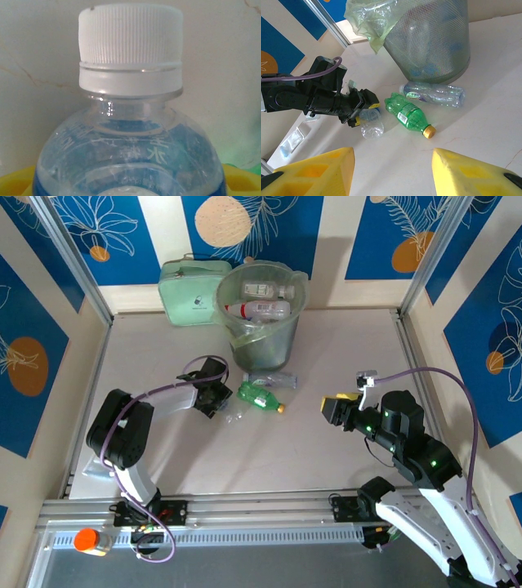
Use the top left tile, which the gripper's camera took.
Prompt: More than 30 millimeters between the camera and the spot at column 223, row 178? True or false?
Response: True.

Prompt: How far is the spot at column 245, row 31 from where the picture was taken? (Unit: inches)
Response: 4.5 inches.

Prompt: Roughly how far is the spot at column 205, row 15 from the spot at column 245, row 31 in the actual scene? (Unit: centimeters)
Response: 3.3 centimeters.

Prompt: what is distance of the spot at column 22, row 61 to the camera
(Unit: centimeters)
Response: 7.4 centimeters.

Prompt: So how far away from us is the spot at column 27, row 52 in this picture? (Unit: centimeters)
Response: 7.3 centimeters.

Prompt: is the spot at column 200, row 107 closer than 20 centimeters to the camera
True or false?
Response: True.

